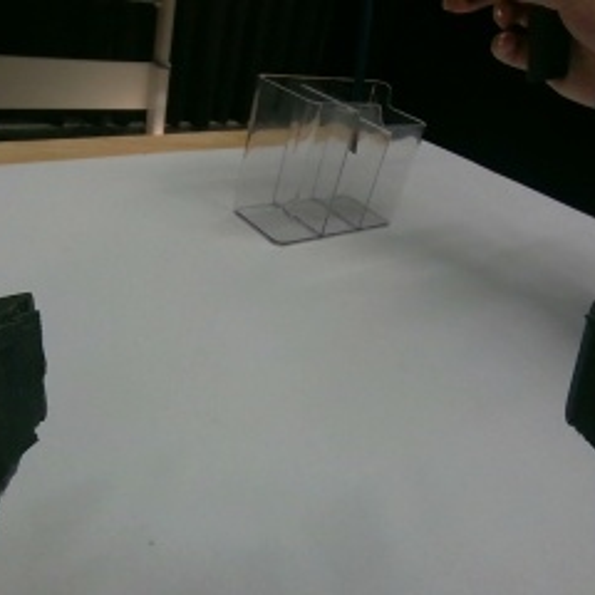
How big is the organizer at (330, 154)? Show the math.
Physical size ≈ 13.0 cm
Edges: (314, 239), (346, 78)
Size in pixels = √((346 - 314)² + (239 - 78)²) = 164 px
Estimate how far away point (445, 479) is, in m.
0.23
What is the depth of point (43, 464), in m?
0.20
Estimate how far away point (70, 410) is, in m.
0.22
